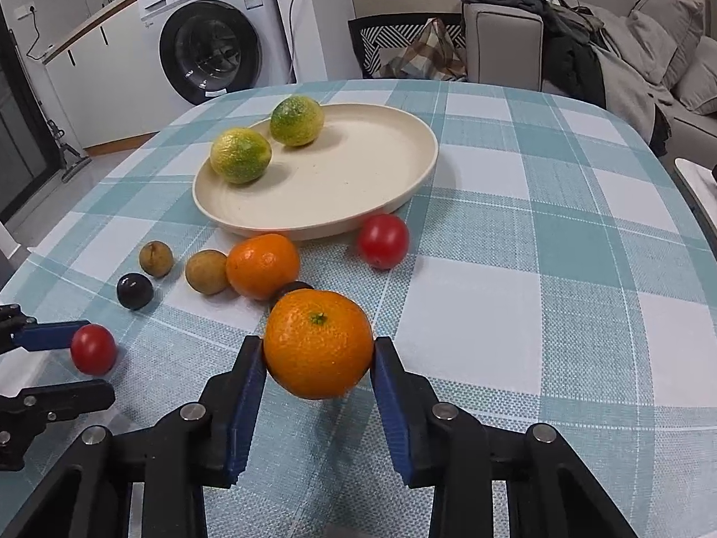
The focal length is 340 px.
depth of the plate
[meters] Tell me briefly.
Maybe 0.259 m.
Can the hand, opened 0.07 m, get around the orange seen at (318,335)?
yes
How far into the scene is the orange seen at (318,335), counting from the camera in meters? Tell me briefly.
It's about 0.100 m away.
